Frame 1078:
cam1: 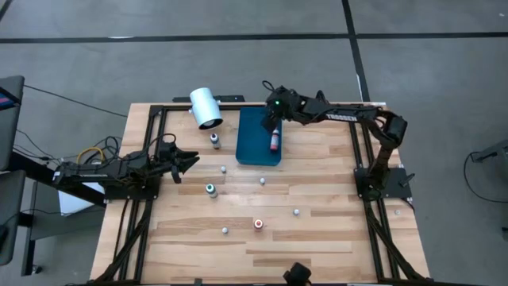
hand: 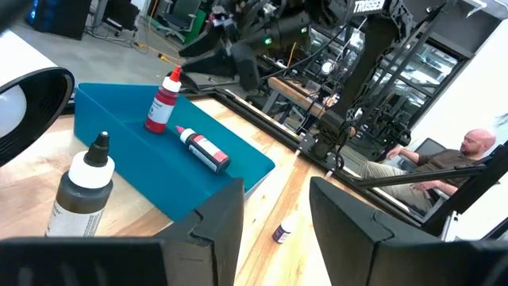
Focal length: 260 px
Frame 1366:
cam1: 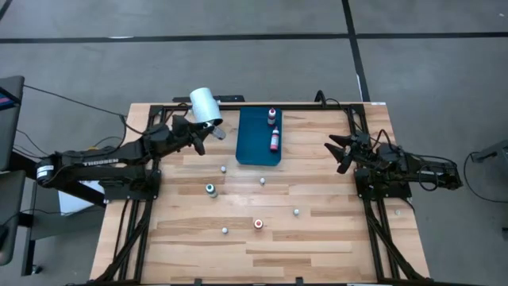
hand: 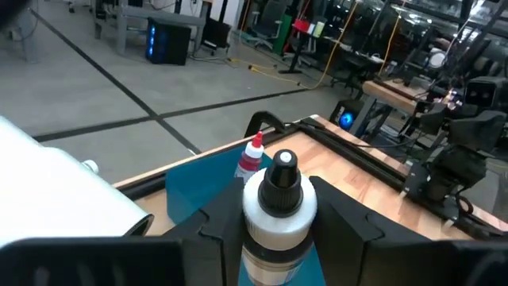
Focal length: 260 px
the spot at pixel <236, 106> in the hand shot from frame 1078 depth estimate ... 81.0 cm
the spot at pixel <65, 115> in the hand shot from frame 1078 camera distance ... 36.4 cm
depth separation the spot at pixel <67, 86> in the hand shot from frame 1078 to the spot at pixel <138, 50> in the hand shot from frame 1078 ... 344.8 cm
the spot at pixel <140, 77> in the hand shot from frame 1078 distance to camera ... 289.5 cm
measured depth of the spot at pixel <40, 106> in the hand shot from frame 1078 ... 21.2 cm
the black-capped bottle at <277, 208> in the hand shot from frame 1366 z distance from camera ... 8.3 cm
